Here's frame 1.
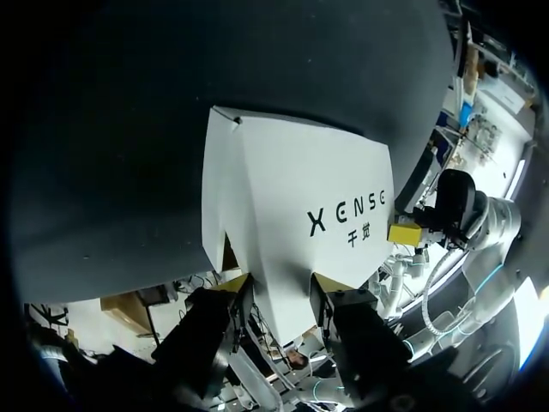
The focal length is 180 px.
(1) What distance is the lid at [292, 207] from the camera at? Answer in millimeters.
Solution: Approx. 103 millimeters.
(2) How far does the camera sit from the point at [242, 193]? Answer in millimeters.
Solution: Approx. 96 millimeters.
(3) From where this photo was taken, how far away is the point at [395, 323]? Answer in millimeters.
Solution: Approx. 3424 millimeters.
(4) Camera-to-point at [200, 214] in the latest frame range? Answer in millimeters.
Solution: Approx. 152 millimeters.
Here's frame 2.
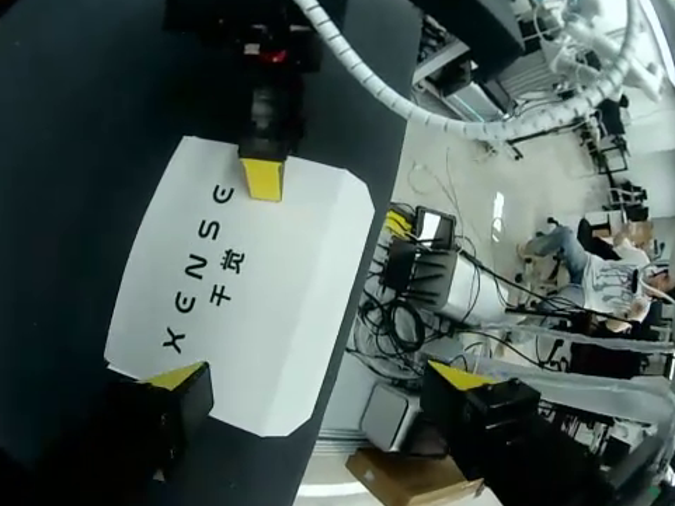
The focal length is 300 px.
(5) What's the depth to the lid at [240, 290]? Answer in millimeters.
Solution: Approx. 180 millimeters.
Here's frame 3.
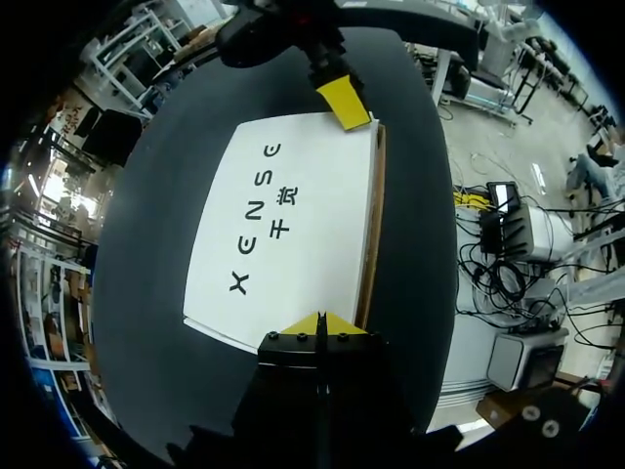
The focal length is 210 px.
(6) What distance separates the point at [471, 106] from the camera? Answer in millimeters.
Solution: Approx. 1013 millimeters.
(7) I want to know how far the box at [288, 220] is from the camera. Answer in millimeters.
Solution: Approx. 138 millimeters.
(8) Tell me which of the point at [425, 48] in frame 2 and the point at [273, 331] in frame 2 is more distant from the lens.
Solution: The point at [425, 48] in frame 2.
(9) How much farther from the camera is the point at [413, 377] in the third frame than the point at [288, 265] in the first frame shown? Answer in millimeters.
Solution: 25 millimeters.
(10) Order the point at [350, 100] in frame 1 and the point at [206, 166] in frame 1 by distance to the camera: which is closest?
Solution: The point at [206, 166] in frame 1.
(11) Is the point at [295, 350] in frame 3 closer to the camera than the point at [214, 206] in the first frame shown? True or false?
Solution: True.
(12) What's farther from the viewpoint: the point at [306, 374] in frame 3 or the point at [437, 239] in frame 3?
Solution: The point at [437, 239] in frame 3.
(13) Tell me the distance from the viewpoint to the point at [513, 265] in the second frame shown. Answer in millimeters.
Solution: Approx. 1830 millimeters.
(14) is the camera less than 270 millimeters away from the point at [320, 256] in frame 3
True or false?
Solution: True.
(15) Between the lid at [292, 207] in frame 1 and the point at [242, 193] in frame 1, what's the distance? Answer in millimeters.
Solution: Approx. 29 millimeters.
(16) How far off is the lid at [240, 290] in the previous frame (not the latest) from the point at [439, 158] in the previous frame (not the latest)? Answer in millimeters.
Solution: Approx. 1542 millimeters.
